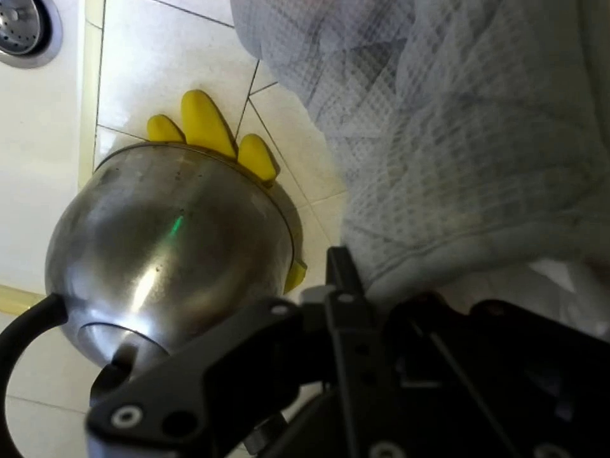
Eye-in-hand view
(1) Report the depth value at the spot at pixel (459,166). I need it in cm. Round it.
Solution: 14
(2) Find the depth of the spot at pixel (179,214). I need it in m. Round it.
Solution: 0.30
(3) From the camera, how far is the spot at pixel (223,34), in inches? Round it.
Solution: 12
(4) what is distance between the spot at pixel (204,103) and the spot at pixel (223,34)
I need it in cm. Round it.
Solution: 5
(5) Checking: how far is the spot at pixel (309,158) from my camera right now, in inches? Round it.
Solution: 14
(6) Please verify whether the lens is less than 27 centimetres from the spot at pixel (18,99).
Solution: No
